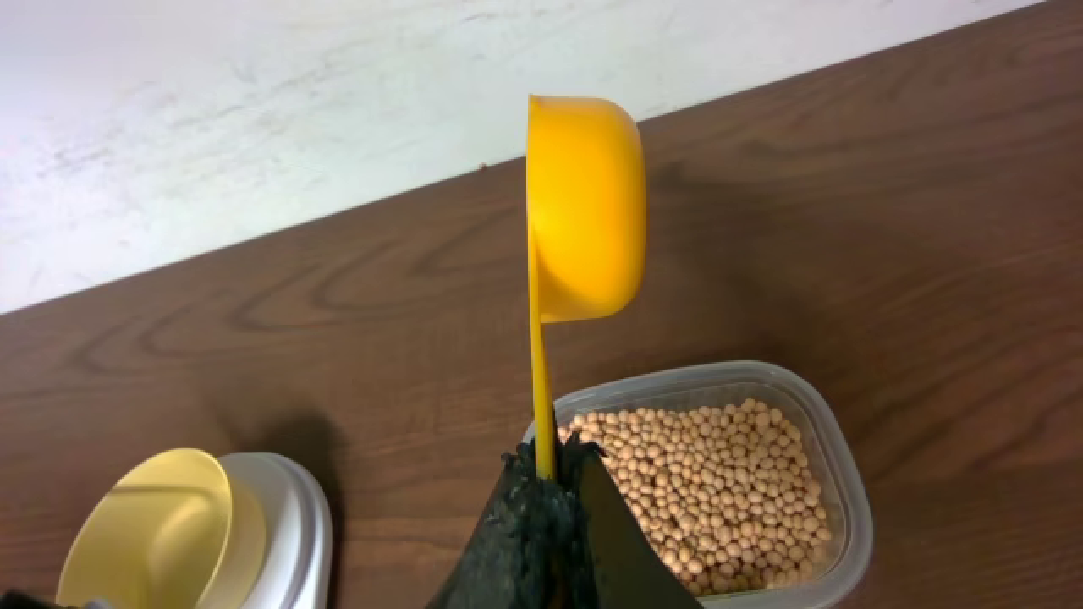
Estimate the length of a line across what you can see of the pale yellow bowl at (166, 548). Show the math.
True span ≈ 11.6 cm
Opposite edges: (82, 528), (264, 528)
Apparent span = 264 − 82 = 182 px
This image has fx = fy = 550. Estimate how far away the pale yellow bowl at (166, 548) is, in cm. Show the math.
Distance from the camera = focal length × true span / apparent span = 550 × 11.6 / 182 = 35.1 cm
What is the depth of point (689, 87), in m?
0.499
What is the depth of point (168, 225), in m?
0.567
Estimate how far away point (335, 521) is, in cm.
38.4
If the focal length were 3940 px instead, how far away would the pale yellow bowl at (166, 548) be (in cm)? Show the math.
Distance from the camera = focal length × true span / apparent span = 3940 × 11.6 / 182 = 251.1 cm
